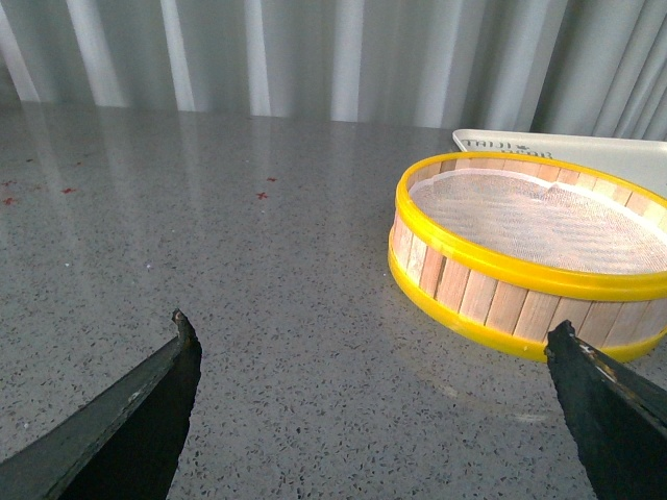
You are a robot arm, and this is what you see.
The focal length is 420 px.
From the wrist camera, does the basket at (x=498, y=297) show up left or right of the gripper? Answer: I'm going with right.
find the forward offset of the basket at (x=498, y=297) from the fingertips along the approach axis
Give it in centimetres. Round it. Answer: Approx. 13 centimetres.
